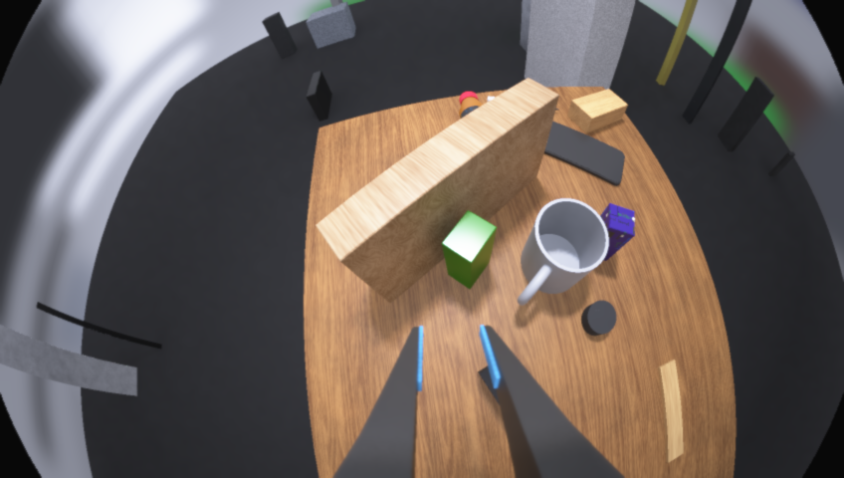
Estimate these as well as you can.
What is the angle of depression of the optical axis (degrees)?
~64 deg

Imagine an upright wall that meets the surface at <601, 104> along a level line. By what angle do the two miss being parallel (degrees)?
~90 deg

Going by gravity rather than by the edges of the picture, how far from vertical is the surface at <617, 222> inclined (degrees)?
~90 deg

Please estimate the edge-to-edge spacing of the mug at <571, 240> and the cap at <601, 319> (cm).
~2.9 cm

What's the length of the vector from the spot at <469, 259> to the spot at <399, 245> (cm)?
~5.7 cm

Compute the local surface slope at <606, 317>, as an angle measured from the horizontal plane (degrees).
~0 deg

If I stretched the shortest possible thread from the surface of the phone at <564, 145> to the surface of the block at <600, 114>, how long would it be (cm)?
~0.9 cm

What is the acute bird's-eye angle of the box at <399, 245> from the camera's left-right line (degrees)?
~40 deg

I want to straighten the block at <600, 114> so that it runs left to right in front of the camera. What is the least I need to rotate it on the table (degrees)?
~25 deg

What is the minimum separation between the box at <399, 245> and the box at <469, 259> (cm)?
~1.0 cm

